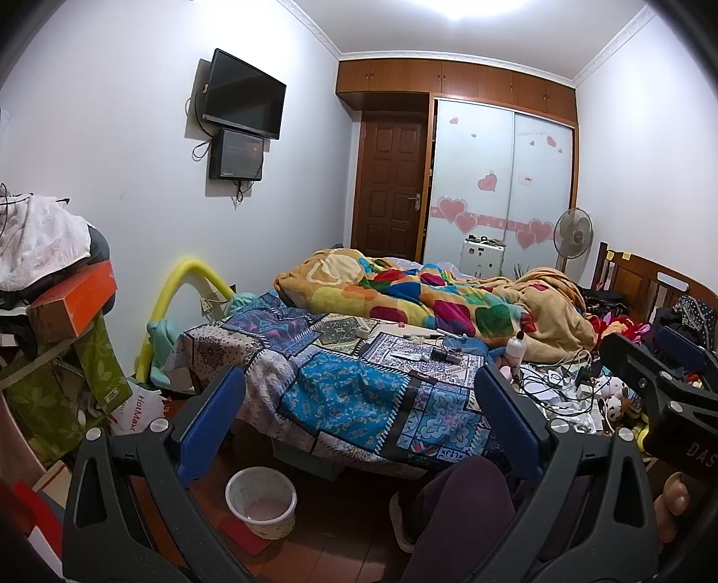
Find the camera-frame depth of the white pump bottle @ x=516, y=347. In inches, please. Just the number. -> 31
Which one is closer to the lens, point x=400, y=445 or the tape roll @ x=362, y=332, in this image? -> point x=400, y=445
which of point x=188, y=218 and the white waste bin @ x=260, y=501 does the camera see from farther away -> point x=188, y=218
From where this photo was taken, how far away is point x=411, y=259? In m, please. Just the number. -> 3.23
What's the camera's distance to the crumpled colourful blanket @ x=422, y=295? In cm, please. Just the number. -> 102
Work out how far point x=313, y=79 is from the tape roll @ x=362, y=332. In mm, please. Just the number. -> 2357
